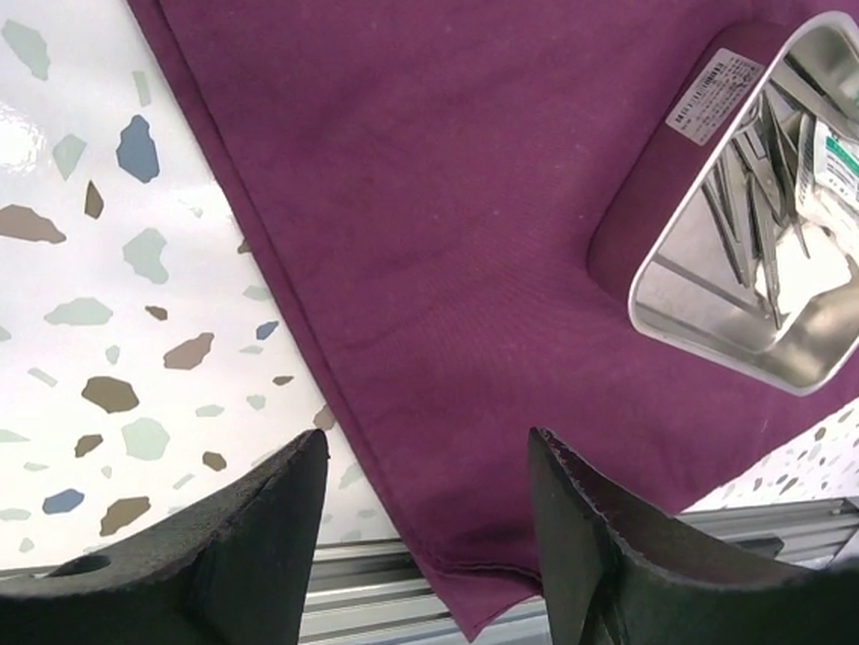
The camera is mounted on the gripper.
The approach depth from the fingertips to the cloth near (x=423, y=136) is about 5 inches.
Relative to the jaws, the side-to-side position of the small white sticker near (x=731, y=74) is 5 inches to the right.
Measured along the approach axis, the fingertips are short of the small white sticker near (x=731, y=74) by 7 inches.
